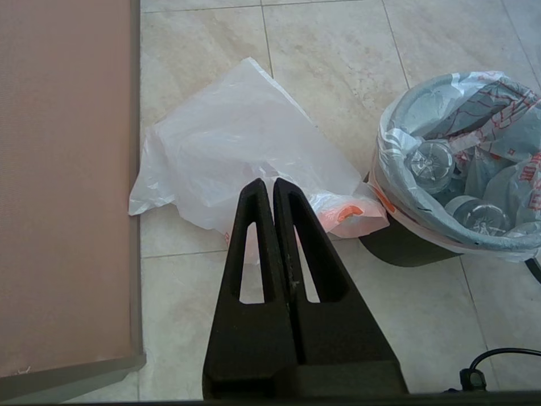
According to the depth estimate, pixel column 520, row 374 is 0.678 m from the camera.
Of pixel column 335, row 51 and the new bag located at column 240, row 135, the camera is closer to the new bag located at column 240, row 135.
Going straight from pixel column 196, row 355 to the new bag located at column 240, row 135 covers 0.361 m.
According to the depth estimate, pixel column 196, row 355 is 0.602 m from the camera.
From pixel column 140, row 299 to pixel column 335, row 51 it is 0.693 m.
